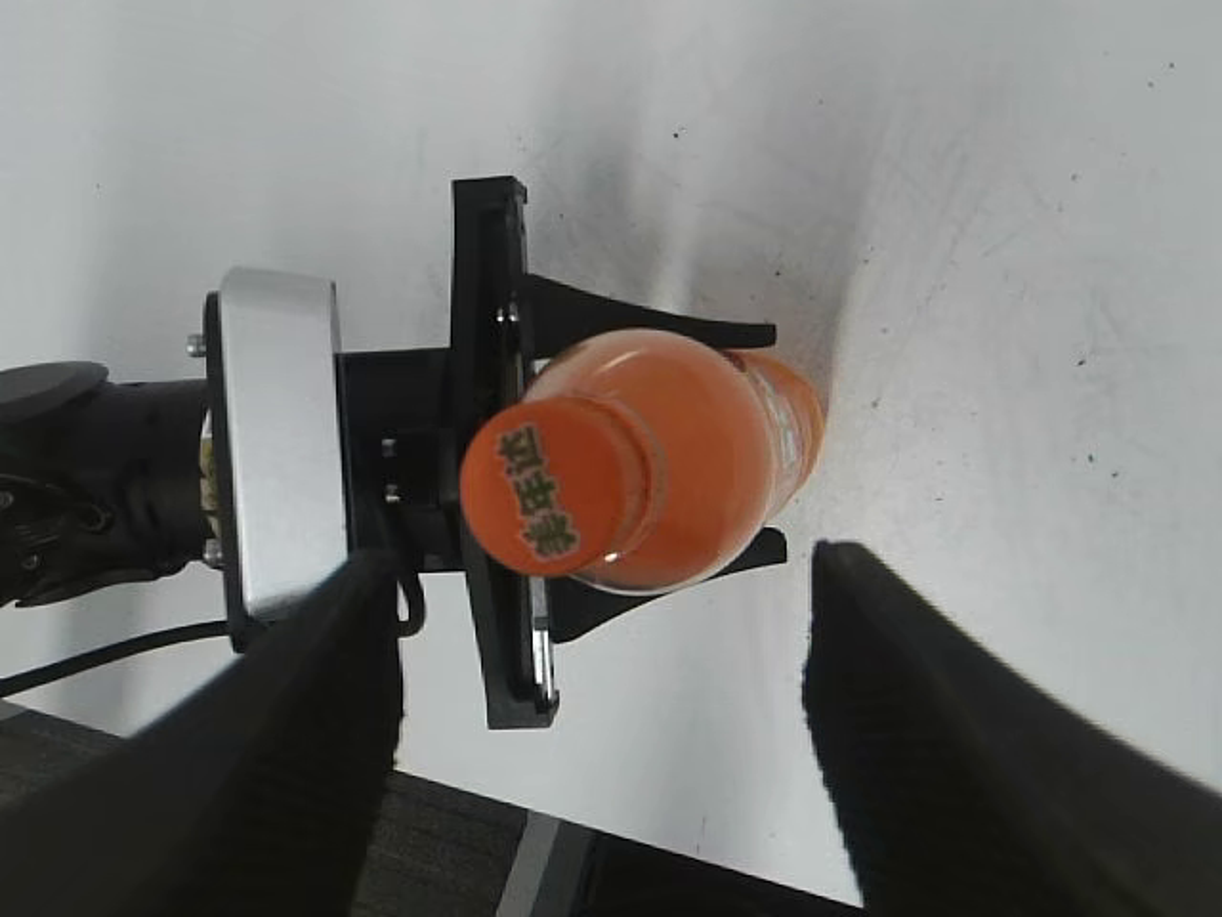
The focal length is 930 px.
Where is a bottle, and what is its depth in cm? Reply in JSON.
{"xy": [638, 467], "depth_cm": 15.4}
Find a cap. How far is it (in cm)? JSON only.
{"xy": [554, 486], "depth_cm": 14.5}
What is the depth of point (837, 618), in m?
0.105
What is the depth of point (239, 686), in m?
0.085
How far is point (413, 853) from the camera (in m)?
1.273
